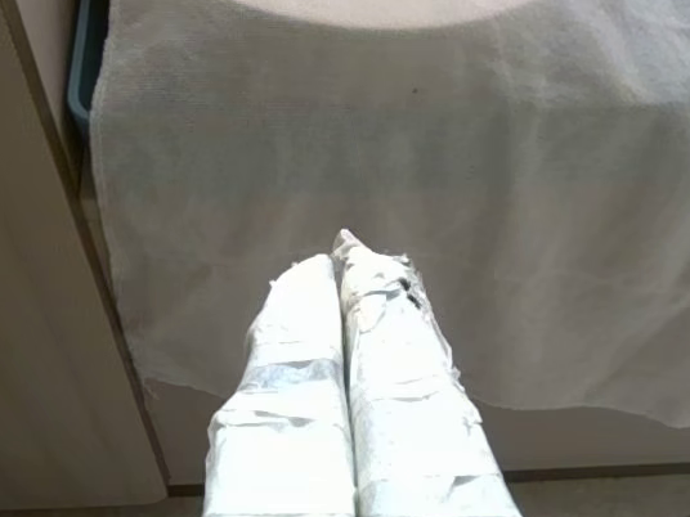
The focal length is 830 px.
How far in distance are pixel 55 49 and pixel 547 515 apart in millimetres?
579

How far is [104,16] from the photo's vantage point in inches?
14.37

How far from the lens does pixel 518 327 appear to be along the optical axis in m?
0.471

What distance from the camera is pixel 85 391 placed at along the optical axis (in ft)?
1.604

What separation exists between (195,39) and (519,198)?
0.161 meters

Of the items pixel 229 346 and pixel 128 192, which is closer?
pixel 128 192

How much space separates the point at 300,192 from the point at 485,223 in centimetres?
9.1

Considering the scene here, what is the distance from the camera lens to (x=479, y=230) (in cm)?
40.3

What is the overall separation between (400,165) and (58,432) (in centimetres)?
31.4

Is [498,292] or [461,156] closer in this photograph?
[461,156]

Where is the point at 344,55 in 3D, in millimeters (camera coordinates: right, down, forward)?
(-2, -80, 334)

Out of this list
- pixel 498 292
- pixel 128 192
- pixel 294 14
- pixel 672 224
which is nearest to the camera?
pixel 294 14

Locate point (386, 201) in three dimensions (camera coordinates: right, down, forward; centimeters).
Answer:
(1.7, -2.6, 38.4)

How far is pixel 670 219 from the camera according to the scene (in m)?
0.409

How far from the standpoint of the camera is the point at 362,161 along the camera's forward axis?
0.366 m

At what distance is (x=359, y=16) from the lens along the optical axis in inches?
13.10

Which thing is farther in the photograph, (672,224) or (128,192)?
(672,224)

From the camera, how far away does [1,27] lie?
10.97 inches

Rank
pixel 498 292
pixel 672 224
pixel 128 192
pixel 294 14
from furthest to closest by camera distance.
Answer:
pixel 498 292, pixel 672 224, pixel 128 192, pixel 294 14

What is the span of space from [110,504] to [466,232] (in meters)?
0.417

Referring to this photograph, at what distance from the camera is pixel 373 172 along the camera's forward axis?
37.1cm

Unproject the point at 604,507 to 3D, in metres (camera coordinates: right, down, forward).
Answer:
(0.224, 0.219, 0.728)

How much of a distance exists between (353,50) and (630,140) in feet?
0.424
